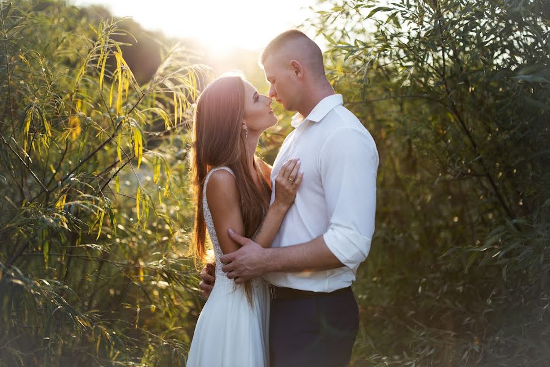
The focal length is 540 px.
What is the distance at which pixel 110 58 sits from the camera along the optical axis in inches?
182

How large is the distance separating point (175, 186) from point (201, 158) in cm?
153

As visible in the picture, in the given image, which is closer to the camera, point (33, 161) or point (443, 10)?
point (443, 10)

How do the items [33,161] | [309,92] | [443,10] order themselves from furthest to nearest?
[33,161] → [443,10] → [309,92]

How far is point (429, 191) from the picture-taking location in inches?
154

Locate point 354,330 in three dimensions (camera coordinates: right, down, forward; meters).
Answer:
(0.29, 0.54, 2.01)

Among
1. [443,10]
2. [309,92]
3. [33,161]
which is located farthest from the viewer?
[33,161]

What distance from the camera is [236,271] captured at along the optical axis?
1953 mm

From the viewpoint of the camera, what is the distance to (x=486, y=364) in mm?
2691

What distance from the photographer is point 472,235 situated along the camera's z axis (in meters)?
3.62

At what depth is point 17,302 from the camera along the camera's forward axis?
2.33 meters

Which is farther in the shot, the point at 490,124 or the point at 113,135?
the point at 490,124

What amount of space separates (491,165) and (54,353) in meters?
2.50

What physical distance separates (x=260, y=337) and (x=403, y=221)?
2.25m

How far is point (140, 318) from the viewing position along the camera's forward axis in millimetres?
3447

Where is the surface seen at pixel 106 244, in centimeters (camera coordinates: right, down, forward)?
(-89, 32, 287)

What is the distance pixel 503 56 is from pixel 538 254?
96cm

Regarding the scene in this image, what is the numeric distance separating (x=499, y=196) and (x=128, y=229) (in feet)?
7.29

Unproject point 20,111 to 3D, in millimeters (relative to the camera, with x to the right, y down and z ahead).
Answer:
(-1221, -347, 2605)

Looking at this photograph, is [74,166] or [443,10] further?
[74,166]

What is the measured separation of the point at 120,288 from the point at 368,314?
5.59 feet

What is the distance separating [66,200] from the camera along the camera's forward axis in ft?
9.23

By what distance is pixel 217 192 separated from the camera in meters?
2.05
